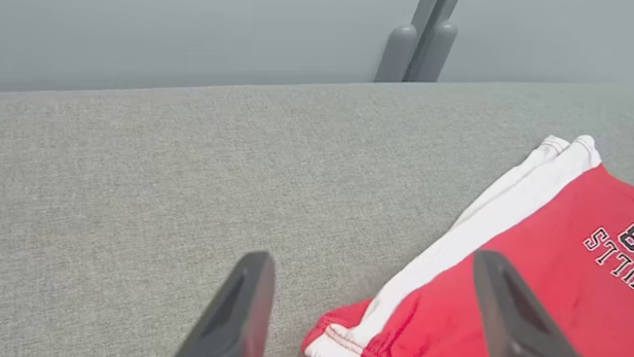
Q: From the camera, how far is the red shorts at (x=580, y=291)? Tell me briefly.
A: 29.3 centimeters or so.
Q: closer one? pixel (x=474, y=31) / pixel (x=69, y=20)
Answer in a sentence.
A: Pixel (x=69, y=20) is in front.
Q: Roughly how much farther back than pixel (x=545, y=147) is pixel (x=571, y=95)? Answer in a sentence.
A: Pixel (x=571, y=95) sits 9.3 centimeters further back.
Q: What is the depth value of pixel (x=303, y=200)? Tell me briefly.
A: Roughly 33.1 centimeters.
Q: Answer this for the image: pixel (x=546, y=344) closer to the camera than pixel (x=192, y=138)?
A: yes
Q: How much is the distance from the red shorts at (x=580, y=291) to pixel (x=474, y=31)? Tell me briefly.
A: About 55.9 centimeters.
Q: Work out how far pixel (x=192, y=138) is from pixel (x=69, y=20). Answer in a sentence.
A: It comes to 31.2 centimeters.
